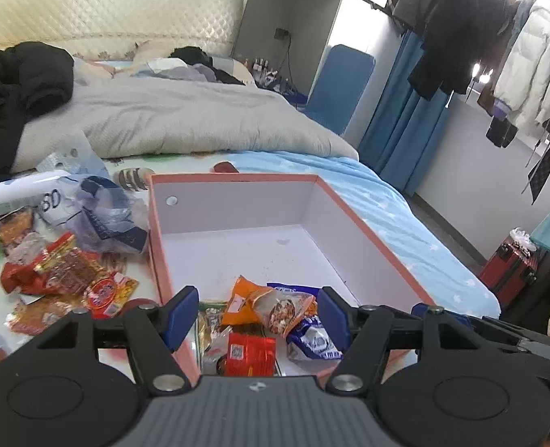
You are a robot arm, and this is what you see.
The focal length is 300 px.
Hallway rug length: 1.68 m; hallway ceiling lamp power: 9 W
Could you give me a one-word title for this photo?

Snacks

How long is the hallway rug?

1.68 m

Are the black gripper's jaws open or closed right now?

Open

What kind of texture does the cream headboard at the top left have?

Quilted, padded

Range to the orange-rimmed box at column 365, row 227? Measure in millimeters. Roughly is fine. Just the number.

453

